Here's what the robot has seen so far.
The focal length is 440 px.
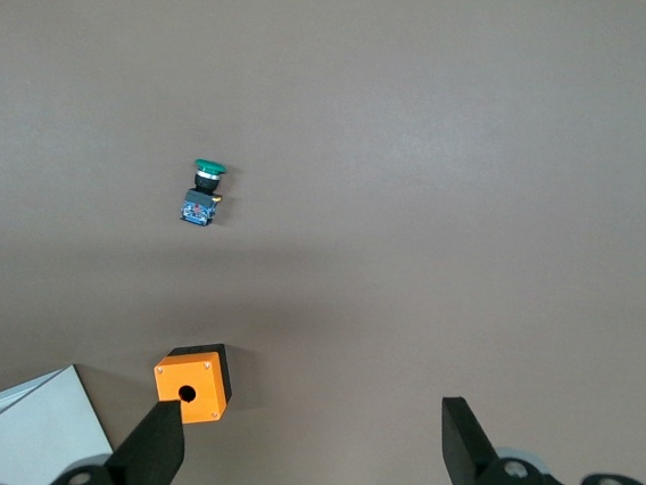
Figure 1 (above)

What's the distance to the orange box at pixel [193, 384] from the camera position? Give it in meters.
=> 0.55
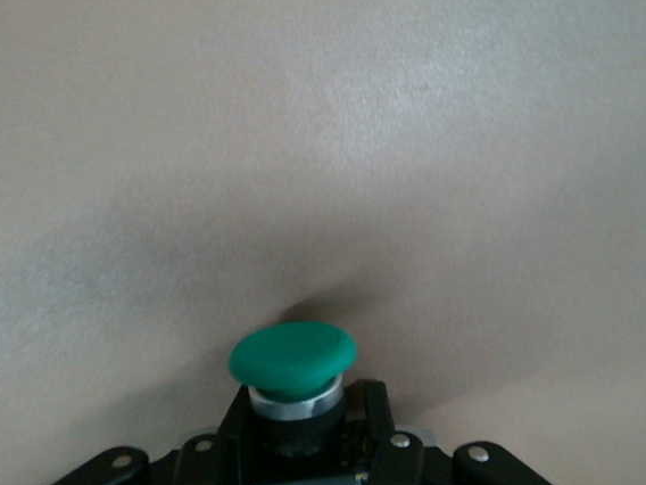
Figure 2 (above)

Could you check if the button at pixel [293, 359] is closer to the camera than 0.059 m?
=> No
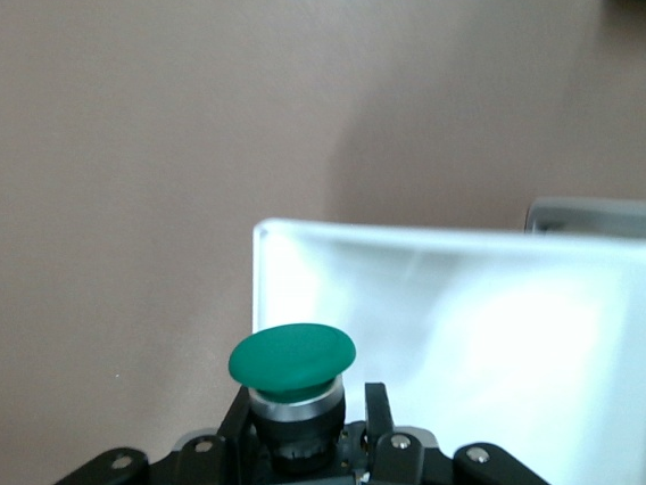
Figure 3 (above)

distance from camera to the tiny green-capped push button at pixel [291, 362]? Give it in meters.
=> 0.13
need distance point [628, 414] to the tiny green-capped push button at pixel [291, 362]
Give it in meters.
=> 0.23
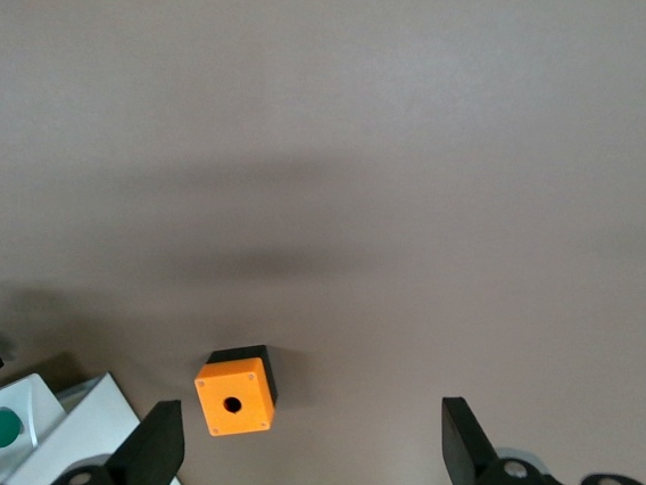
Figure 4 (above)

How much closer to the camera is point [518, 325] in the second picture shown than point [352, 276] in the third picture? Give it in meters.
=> 0.10
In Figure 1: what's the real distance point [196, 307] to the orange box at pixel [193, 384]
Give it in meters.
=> 0.10
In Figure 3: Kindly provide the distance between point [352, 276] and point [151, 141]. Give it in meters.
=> 0.15
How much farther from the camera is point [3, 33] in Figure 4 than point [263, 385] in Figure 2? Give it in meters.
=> 0.35
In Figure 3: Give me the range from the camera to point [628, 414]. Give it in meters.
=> 0.25
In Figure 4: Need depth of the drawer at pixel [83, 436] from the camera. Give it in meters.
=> 0.50
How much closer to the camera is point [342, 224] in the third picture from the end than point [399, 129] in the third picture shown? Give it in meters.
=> 0.13
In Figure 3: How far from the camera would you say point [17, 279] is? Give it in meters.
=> 0.30
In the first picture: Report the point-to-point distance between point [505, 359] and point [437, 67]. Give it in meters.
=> 0.39
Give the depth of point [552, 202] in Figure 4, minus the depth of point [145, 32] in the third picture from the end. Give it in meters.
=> 0.34
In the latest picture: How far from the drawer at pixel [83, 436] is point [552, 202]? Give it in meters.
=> 0.58
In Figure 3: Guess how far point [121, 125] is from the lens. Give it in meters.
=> 0.28
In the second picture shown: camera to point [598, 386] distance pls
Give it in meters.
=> 0.15
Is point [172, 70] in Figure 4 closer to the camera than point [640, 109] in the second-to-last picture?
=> No
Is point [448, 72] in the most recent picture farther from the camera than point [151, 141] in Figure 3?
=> Yes
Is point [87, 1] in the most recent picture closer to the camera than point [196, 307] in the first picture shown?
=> Yes
